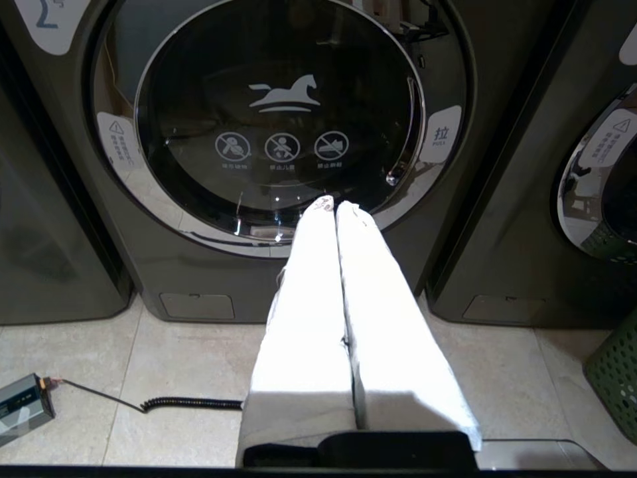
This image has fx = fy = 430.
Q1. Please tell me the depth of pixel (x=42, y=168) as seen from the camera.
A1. Around 0.69 m

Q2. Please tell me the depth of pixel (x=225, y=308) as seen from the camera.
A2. Around 1.00 m

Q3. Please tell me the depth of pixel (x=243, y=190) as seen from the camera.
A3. Around 0.73 m

